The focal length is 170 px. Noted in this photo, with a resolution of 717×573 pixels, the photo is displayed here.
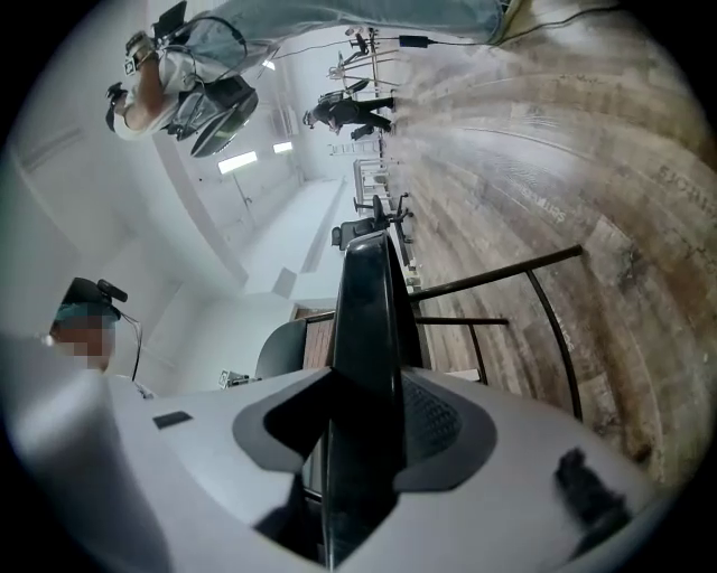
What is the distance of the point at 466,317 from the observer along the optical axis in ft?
2.739

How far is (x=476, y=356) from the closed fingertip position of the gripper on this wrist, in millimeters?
898

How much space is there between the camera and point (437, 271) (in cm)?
128.0

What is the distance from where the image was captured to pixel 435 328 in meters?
1.346

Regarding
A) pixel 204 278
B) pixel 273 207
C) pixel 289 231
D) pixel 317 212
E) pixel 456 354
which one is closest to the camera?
pixel 456 354

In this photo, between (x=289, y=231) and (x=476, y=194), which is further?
(x=289, y=231)

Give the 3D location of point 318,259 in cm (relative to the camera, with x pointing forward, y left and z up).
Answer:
(268.1, 69.0, 45.1)

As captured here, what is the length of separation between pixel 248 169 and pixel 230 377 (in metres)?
4.638

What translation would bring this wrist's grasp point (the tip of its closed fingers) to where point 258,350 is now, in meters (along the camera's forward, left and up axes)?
(1.433, 1.061, -0.612)

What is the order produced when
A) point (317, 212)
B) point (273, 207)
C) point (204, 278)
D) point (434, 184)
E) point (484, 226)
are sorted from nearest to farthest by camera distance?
point (484, 226)
point (434, 184)
point (204, 278)
point (317, 212)
point (273, 207)

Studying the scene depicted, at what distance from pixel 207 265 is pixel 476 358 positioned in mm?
2655

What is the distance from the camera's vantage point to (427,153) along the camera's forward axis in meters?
1.147

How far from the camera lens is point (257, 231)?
346.7 cm

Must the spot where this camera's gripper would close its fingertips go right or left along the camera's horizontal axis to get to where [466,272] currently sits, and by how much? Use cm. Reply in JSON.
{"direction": "right", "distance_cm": 56.7}

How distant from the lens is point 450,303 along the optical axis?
1.052 metres

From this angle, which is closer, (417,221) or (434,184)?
(434,184)

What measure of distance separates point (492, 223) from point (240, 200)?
4.226 m

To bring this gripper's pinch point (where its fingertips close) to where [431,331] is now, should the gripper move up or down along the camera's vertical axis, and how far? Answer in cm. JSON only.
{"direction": "down", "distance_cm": 35.1}

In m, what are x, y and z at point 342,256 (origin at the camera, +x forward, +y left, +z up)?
(2.630, 0.300, 0.473)

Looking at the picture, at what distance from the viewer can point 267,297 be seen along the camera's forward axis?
1.842 metres

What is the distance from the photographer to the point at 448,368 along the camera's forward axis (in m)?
1.037

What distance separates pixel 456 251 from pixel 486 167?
19.46 inches

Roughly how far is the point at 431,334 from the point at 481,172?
1.255m

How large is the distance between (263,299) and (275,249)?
1.302 metres

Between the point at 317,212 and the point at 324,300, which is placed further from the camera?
the point at 317,212

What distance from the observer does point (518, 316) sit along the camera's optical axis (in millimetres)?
454

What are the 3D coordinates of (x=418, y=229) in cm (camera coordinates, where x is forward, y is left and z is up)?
(178.5, -63.6, 63.5)
